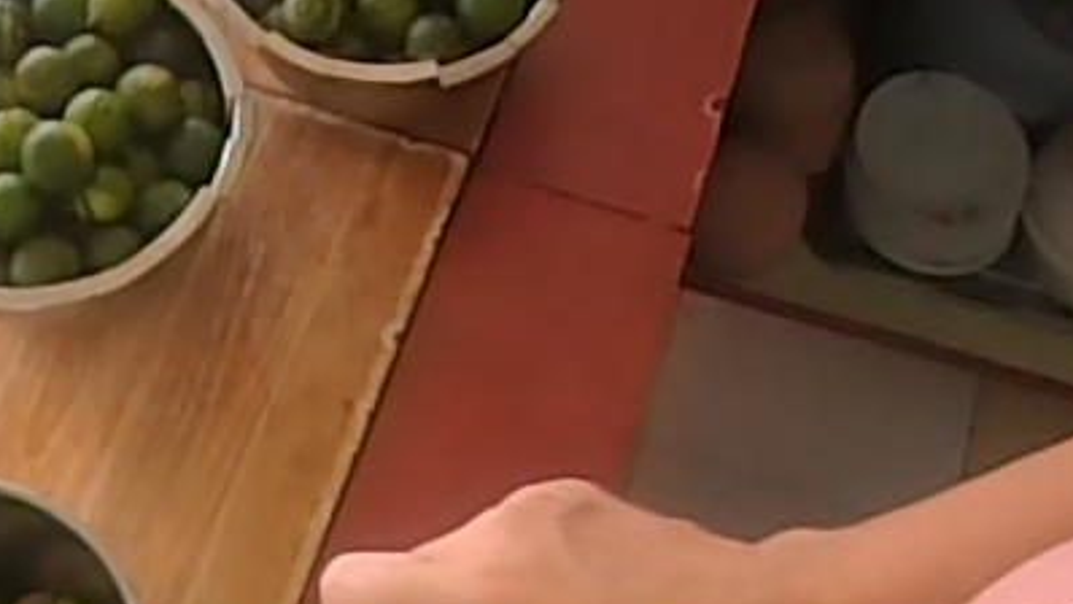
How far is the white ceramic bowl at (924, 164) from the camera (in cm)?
132.6
